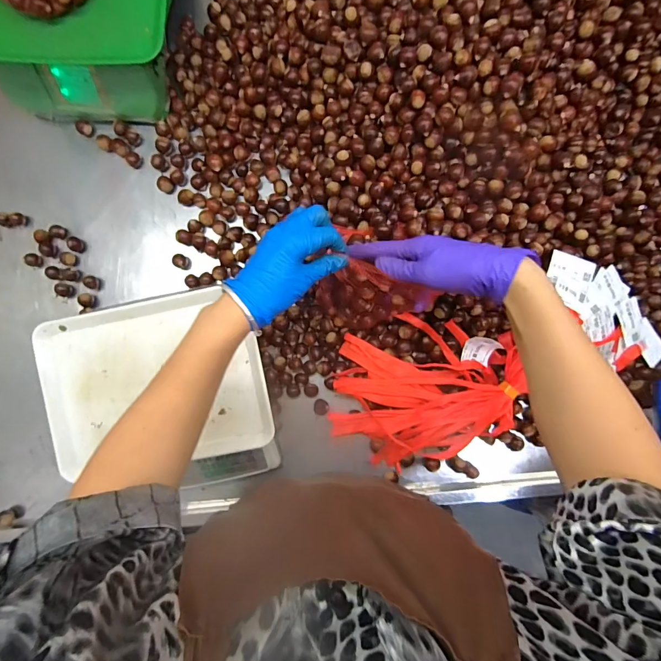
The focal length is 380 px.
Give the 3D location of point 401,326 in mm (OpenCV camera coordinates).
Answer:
(97, -4, 529)

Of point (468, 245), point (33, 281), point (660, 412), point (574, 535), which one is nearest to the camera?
point (574, 535)

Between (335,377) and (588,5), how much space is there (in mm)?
585

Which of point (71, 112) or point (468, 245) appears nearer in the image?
point (468, 245)

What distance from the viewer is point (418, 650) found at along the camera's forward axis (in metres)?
0.180

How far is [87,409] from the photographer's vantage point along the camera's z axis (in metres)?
0.487

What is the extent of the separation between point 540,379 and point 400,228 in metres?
0.267

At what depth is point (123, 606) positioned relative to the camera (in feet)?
0.674

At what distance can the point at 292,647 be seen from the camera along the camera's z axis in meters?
0.198

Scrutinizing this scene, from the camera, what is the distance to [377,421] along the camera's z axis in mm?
537

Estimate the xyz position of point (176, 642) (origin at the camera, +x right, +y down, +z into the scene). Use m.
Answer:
(-0.080, 0.161, 0.187)

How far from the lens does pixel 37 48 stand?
49.6cm

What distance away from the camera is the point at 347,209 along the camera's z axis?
51.3 cm

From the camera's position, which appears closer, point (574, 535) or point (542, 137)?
point (574, 535)

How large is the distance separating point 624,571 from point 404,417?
1.003 feet

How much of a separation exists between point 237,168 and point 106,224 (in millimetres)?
222

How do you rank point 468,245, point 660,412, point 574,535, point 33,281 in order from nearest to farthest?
1. point 574,535
2. point 468,245
3. point 660,412
4. point 33,281

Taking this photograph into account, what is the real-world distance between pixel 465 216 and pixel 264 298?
1.073 feet

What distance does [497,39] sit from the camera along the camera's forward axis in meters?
0.498

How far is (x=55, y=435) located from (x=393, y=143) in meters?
0.583

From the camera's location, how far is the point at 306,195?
572 millimetres

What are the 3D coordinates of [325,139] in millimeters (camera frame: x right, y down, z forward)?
(-8, -265, 549)

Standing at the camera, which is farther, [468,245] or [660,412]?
[660,412]
